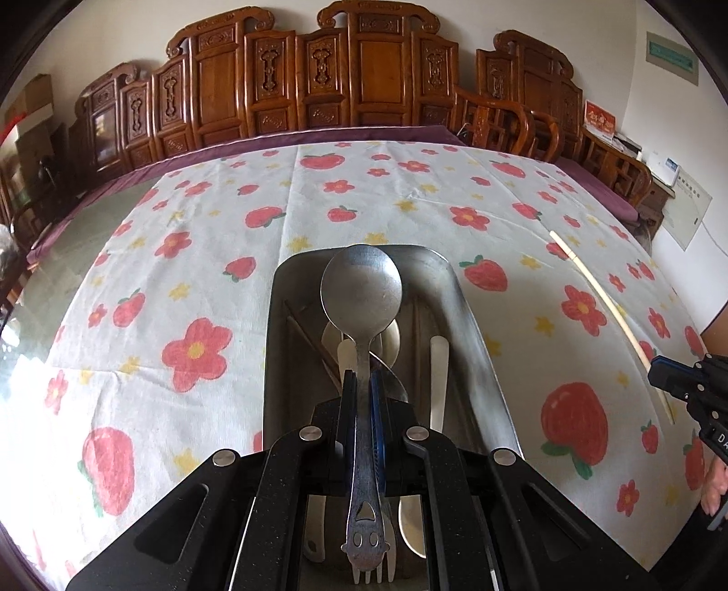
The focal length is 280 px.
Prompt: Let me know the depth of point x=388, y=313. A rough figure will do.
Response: 14 cm.

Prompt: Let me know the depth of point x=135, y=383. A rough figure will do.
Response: 17 cm.

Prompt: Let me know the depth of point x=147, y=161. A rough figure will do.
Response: 90 cm.

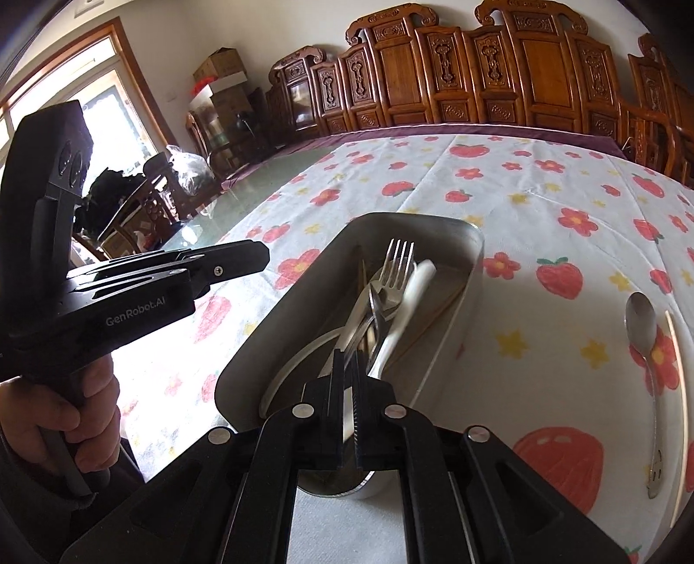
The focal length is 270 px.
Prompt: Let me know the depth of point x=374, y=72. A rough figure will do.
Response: 101 cm.

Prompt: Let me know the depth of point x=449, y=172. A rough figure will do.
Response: 37 cm.

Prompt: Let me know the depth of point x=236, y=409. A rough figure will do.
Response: 16 cm.

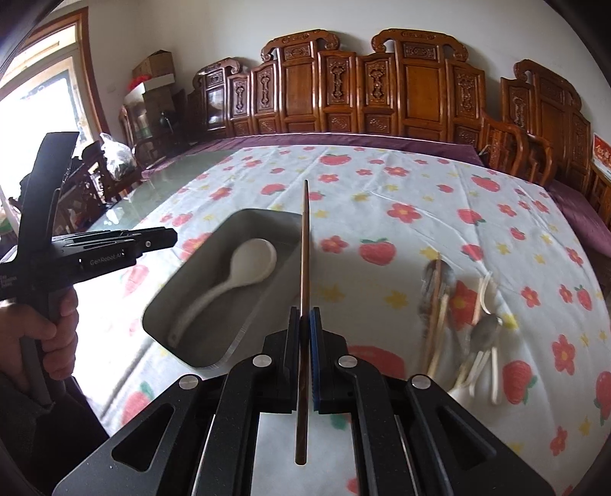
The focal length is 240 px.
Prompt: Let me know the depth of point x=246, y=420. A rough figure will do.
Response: 5 cm.

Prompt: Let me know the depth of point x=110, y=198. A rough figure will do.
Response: 111 cm.

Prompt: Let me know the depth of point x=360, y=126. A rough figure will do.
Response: 110 cm.

